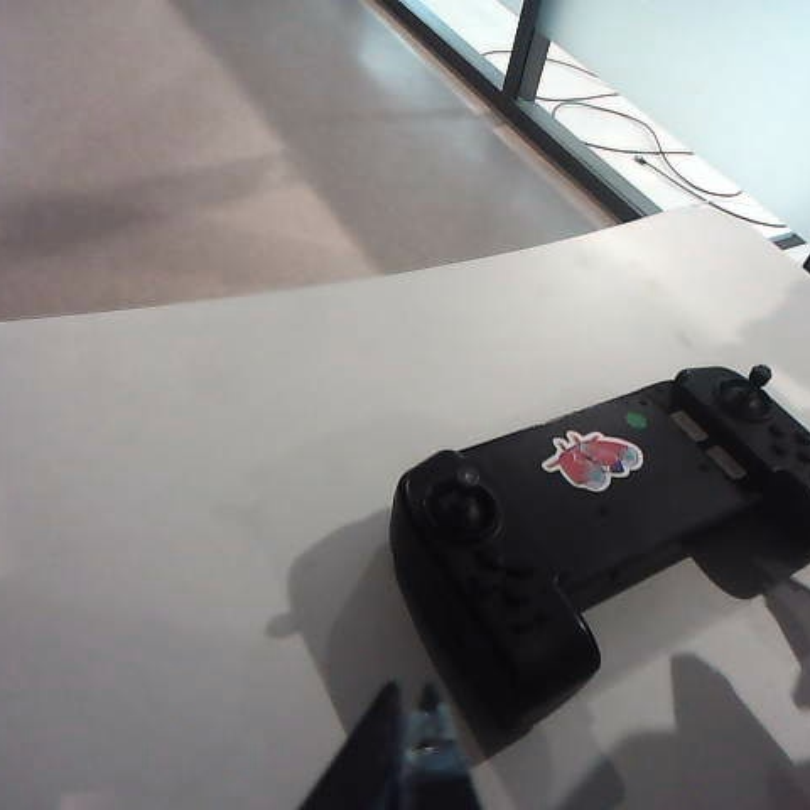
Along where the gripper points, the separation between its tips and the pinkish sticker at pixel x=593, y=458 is 9.0 inches.
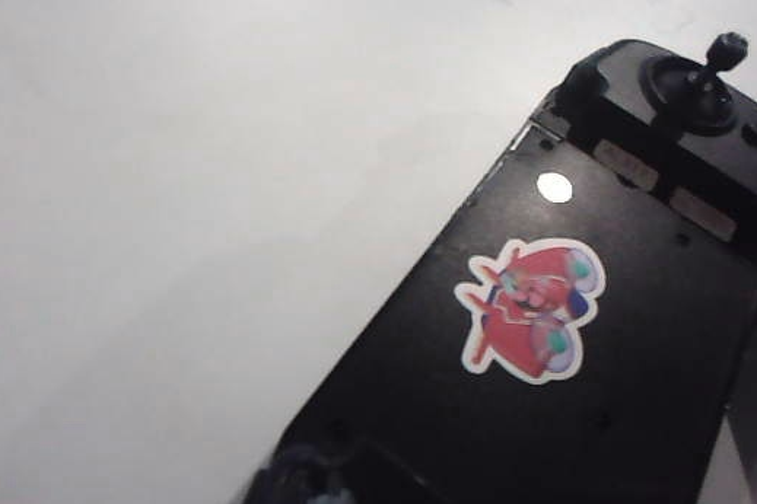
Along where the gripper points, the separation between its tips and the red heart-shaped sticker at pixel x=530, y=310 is 2.5 inches.
